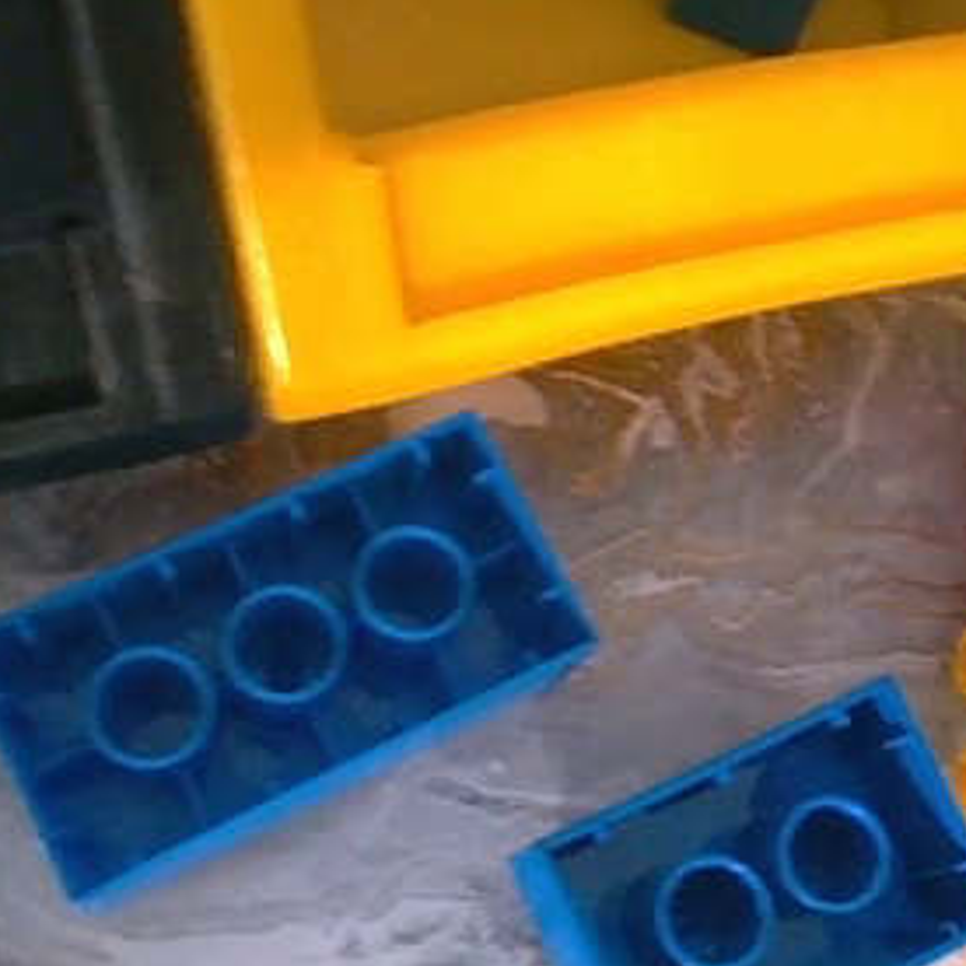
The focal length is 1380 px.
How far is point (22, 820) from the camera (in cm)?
16.4
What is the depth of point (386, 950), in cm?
16.7
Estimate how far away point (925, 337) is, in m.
0.200
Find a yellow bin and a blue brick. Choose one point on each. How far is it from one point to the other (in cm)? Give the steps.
Yellow bin: pixel (491, 173), depth ≈ 14.4 cm
Blue brick: pixel (194, 691), depth ≈ 15.1 cm
Difference across the image ≈ 6.4 cm
Depth difference = 15.1 - 14.4 = 0.7 cm
Straight-line distance = sqrt(difference across the image^2 + depth difference^2) = sqrt(6.4^2 + 0.7^2) = 6.4 cm
